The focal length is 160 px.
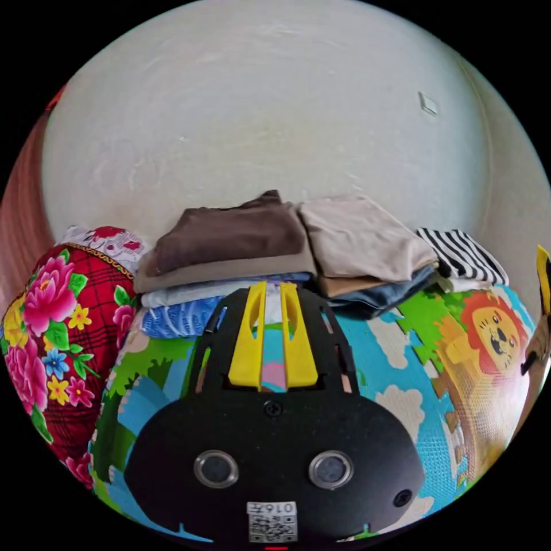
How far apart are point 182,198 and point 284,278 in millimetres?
581

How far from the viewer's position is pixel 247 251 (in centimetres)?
37.8

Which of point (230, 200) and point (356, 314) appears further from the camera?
point (230, 200)

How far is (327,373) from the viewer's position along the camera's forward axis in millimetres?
62

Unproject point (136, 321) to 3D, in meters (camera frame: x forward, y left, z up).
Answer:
(0.467, 0.540, -0.156)

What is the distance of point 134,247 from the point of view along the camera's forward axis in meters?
0.538

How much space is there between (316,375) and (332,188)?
75.2cm

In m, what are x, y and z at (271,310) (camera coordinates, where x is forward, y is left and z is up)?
(0.398, 0.013, -0.075)

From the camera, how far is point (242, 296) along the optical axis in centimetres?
10.4

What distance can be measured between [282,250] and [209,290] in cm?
20.9

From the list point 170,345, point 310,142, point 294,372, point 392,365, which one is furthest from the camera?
point 310,142

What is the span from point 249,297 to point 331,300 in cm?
31.9

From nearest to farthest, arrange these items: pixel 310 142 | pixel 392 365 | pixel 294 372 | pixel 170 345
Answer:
pixel 294 372
pixel 392 365
pixel 170 345
pixel 310 142

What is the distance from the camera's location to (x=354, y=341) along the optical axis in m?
0.353

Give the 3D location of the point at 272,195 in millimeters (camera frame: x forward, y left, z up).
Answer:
(593, 19, 338)

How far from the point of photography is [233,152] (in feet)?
1.647

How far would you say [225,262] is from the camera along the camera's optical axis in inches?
14.66

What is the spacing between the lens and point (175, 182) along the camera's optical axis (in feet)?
1.746

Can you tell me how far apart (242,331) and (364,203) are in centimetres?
70.0

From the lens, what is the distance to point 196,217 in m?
0.526

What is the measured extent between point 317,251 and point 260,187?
0.392 metres

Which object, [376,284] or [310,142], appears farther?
[310,142]

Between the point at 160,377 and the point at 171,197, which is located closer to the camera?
the point at 160,377
